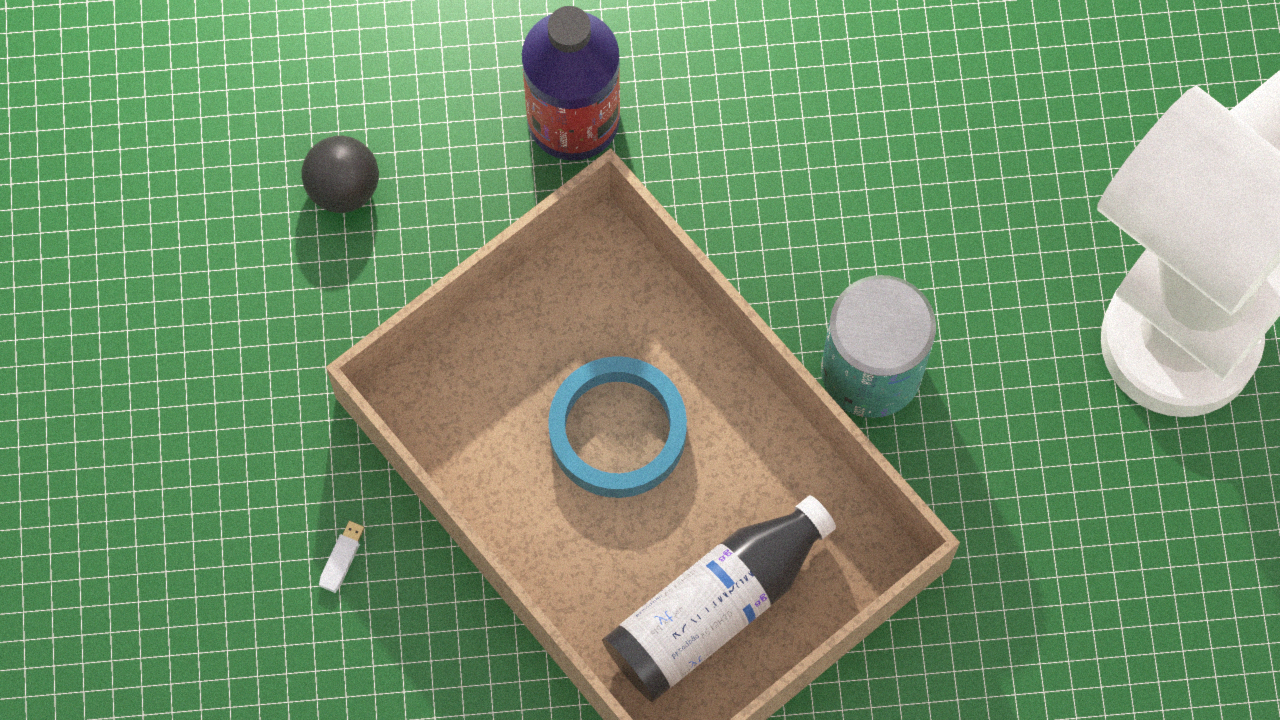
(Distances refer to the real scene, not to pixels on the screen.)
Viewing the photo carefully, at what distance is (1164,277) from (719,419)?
40.7cm

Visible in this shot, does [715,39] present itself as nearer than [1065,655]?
No

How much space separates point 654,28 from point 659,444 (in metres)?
0.33

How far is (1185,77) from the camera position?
7.368 ft

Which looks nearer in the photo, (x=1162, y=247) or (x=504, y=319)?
(x=1162, y=247)

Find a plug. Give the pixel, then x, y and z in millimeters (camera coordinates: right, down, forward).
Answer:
[341,557], at (-213, 141, 2121)

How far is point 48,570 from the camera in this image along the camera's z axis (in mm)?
2127

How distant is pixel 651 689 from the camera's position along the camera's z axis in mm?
2054

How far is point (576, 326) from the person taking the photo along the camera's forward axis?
85.85 inches

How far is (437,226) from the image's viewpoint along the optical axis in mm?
2207

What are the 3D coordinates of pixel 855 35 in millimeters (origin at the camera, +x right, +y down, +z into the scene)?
(163, -246, 2255)

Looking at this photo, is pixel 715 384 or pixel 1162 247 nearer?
pixel 1162 247

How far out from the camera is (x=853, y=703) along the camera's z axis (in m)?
2.10

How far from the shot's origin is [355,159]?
2.17m

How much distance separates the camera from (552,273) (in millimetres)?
2193

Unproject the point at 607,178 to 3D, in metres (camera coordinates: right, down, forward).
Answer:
(-0.024, -0.133, 2.174)

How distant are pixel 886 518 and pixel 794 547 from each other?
3.51 inches

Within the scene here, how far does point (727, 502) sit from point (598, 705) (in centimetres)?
18.1
